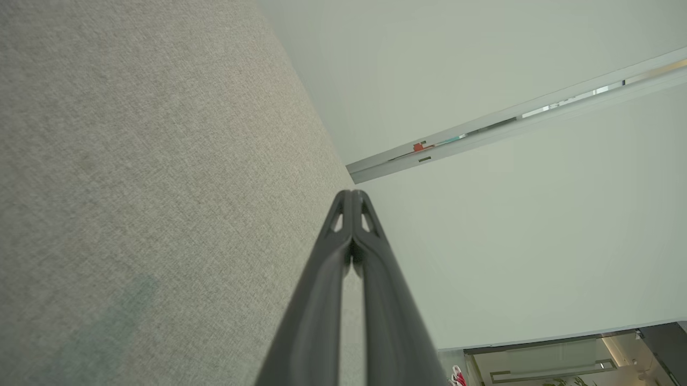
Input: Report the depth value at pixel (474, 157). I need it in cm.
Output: It's 72.7 centimetres away.
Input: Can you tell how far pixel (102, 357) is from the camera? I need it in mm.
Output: The camera is 111 millimetres from pixel (102, 357).
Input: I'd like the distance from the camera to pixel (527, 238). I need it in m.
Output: It's 0.827 metres away.
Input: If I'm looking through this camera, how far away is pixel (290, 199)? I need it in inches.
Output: It's roughly 10.5 inches from the lens.
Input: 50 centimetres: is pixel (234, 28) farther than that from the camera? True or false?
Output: false
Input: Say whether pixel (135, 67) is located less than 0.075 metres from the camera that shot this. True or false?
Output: false
